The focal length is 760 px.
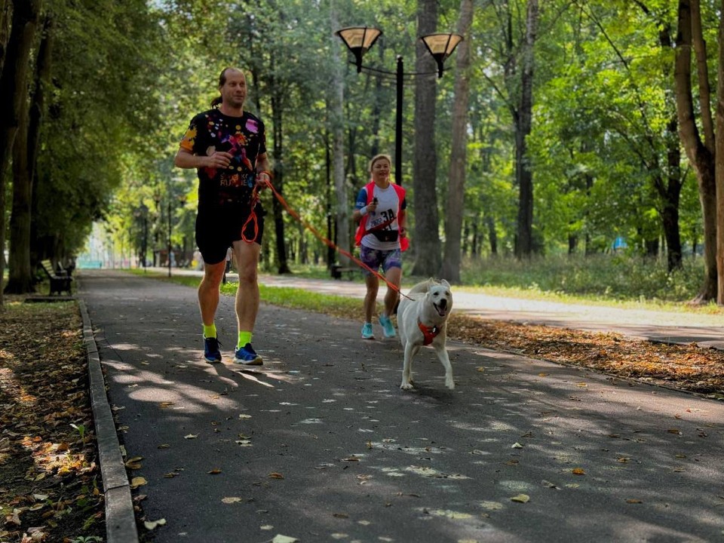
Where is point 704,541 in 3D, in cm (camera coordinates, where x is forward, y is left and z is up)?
(307, -138, -109)

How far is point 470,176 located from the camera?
47250 millimetres

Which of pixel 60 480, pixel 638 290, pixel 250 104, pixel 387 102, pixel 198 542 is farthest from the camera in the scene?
pixel 387 102

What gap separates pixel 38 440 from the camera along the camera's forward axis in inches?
203

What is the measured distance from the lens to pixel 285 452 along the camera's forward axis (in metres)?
4.46

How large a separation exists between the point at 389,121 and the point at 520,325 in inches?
1392

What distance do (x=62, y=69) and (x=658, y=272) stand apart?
56.5 feet

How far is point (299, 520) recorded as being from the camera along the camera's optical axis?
3348 mm

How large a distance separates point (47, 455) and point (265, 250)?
40102 mm

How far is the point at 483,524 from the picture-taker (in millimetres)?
3273

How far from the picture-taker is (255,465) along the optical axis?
4199 millimetres

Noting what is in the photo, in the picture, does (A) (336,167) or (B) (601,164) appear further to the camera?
(A) (336,167)

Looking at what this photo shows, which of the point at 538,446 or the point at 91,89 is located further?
the point at 91,89

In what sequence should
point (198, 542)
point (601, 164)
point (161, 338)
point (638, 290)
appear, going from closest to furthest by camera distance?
point (198, 542) → point (161, 338) → point (638, 290) → point (601, 164)

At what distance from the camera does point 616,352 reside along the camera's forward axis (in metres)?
8.49

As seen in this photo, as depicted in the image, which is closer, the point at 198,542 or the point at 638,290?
the point at 198,542

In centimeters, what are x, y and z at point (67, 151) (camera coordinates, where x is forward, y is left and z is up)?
(2370, 917, 375)

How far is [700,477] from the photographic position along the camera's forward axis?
400 centimetres

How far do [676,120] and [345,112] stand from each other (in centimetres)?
2392

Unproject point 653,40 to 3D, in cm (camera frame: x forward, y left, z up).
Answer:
(2272, -870, 690)

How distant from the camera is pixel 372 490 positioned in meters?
3.74

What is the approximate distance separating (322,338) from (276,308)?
18.1ft

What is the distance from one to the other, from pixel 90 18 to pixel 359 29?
21.1 feet
